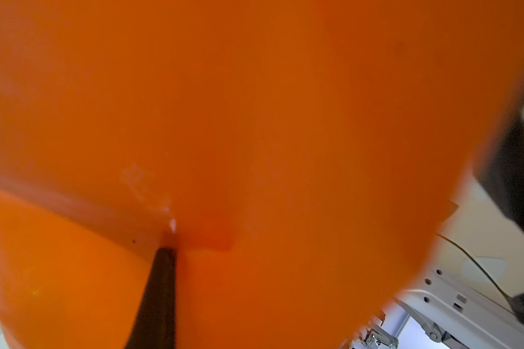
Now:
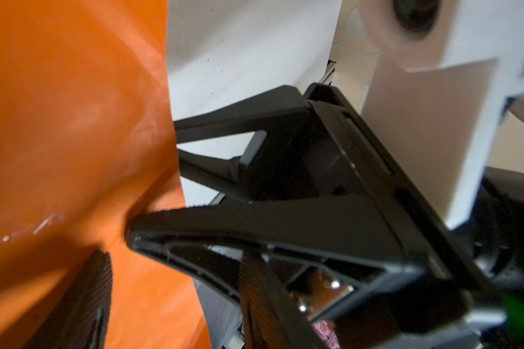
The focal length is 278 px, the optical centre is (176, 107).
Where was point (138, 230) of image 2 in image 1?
moved
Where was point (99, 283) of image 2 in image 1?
on the gripper
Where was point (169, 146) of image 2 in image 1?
moved
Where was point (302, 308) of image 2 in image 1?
moved
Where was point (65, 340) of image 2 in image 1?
on the gripper
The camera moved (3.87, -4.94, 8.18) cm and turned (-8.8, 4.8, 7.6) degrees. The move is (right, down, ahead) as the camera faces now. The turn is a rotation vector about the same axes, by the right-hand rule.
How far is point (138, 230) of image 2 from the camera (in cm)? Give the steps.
Match in image 1: it moved, so can't triangulate
Estimated depth ≈ 10.0 cm
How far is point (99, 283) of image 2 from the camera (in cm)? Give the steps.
Match in image 1: it moves with the camera, so can't triangulate
Estimated depth ≈ 8.1 cm
